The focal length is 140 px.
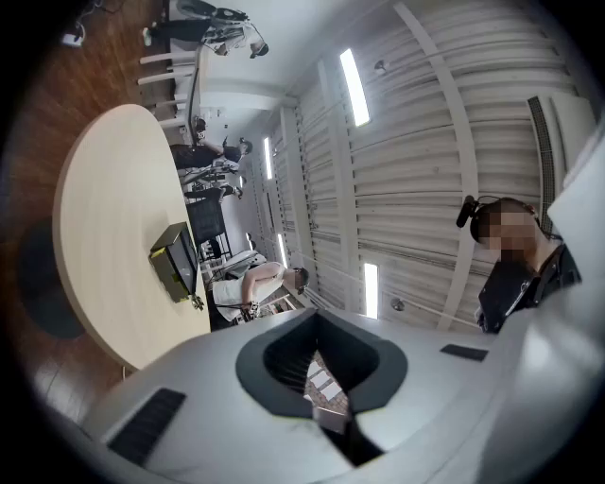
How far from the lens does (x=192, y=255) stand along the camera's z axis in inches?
18.98

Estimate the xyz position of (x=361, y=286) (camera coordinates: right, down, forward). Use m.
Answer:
(0.957, 1.009, 2.653)

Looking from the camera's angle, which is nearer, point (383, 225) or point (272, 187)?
point (383, 225)

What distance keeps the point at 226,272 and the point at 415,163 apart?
2.378 meters

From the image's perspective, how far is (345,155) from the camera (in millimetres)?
2031

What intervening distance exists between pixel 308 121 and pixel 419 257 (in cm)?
336.5

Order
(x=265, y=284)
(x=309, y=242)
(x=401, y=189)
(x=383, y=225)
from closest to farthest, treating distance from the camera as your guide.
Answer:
(x=265, y=284) → (x=401, y=189) → (x=383, y=225) → (x=309, y=242)

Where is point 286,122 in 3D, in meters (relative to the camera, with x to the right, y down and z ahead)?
(-0.644, -2.769, 2.876)

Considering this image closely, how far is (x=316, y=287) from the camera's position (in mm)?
4023

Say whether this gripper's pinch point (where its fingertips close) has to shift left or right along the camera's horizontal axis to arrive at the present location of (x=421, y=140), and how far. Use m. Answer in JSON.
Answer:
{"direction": "right", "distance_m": 1.244}

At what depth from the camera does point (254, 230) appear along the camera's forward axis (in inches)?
192.77

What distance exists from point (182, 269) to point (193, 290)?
85mm

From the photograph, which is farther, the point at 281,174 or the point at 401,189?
the point at 281,174

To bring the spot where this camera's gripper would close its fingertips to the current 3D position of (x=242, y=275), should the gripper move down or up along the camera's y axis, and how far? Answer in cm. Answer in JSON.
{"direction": "down", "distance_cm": 30.8}

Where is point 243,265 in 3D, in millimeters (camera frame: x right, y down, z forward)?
(-661, 274, 1248)

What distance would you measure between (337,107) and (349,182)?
1.297 metres

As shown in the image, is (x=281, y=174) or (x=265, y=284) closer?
(x=265, y=284)

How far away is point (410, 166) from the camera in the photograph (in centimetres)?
143.9

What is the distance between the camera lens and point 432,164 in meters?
1.222

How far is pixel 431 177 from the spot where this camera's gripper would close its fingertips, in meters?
1.922

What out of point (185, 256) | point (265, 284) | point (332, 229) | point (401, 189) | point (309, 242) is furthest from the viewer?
point (309, 242)

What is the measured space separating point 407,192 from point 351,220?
3.189ft

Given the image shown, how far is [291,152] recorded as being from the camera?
3.087 m

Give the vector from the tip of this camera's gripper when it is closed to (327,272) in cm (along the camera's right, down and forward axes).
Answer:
(35.0, 86.5, 338.0)

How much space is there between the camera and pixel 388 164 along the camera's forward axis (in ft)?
5.478

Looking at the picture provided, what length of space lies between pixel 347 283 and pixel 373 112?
2.820 metres

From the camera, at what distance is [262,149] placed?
424.2 centimetres
